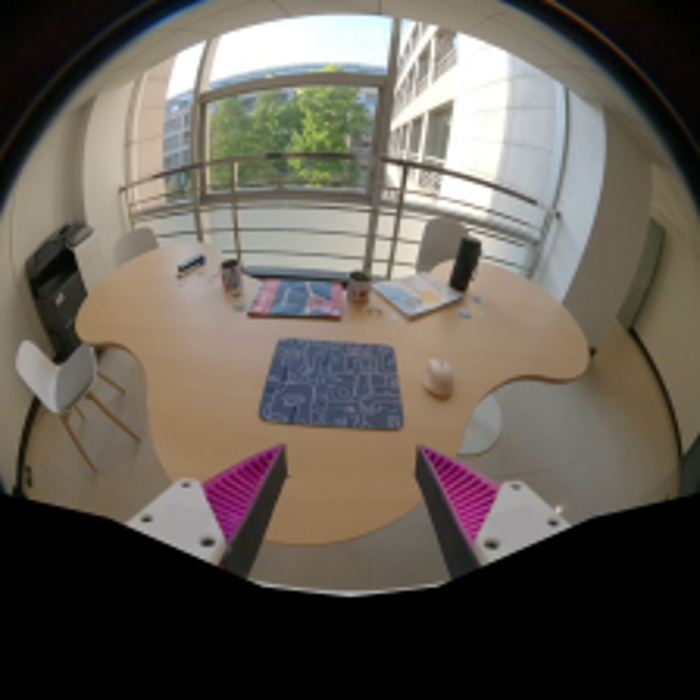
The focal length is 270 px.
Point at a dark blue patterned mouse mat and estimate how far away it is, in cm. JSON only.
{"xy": [329, 385], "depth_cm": 61.2}
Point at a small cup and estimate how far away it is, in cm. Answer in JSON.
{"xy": [229, 273], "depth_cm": 83.9}
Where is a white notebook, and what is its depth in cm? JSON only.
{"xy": [417, 295], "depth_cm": 91.8}
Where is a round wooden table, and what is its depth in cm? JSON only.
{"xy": [189, 360], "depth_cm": 62.6}
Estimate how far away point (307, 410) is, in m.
0.56
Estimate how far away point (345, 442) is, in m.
0.51
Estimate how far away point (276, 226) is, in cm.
205.6
